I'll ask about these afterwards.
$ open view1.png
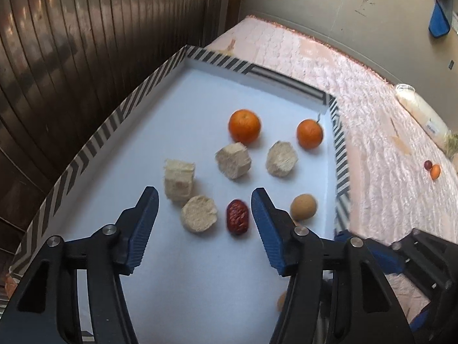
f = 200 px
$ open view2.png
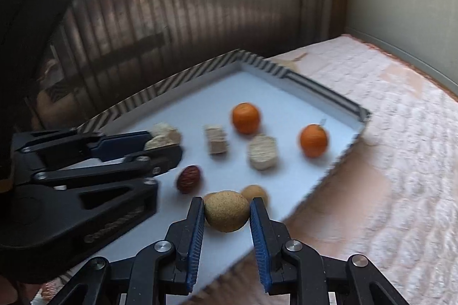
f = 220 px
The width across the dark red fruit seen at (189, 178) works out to 0.022m.
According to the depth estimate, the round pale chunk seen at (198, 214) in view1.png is 0.140m from the camera.
